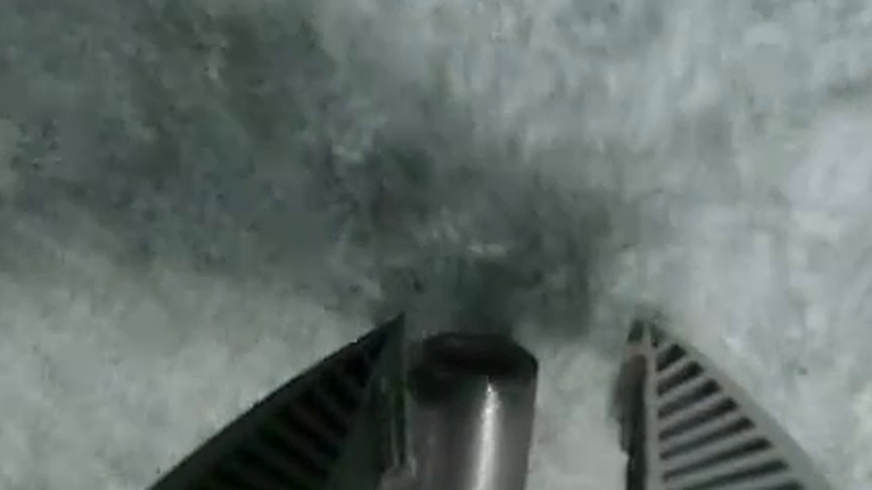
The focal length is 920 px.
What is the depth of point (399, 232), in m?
0.128
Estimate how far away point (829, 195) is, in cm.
12.4
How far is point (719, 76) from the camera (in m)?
0.122
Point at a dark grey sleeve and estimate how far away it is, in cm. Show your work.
Position in the image: (466, 468)
Opposite edges: (408, 462), (526, 475)
Apparent size = √((526 − 408)² + (475 − 462)²) = 119 px
True size ≈ 1.5 cm
Distance from the camera = focal length × true size ÷ apparent size = 920 × 1.5 ÷ 119 = 11.6 cm
